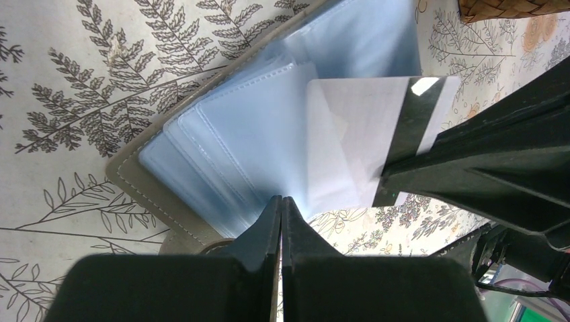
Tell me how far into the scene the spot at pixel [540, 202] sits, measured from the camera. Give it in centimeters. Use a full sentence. The range from the camera to the spot at pixel [540, 202] is 14 cm.
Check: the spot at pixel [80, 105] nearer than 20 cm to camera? Yes.
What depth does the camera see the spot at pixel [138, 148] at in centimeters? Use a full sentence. In camera coordinates, the spot at pixel [138, 148] has a depth of 11 cm.
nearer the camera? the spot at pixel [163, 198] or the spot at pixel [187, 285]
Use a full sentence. Between the spot at pixel [187, 285] and the spot at pixel [163, 198], the nearer to the camera turns out to be the spot at pixel [187, 285].
